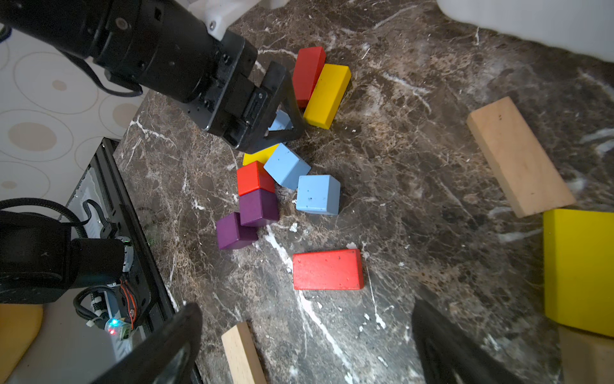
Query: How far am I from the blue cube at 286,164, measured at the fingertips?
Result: 13.4 centimetres
